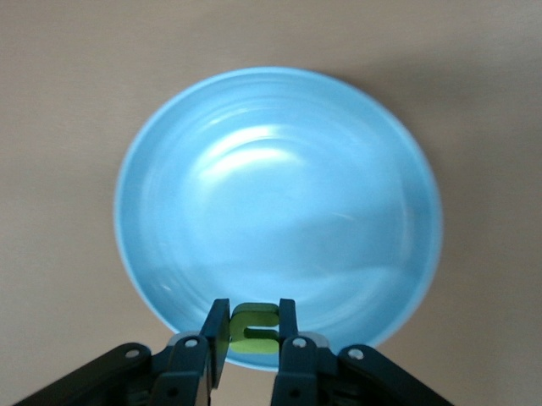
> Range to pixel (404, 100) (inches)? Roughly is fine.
8 in.
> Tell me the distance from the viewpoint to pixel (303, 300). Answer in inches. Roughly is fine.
9 in.
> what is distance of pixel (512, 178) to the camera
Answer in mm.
199 mm.
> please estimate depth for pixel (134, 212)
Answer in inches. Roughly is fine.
9 in.
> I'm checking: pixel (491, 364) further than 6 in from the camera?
Yes.
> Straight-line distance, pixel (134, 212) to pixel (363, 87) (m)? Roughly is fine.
0.17 m.
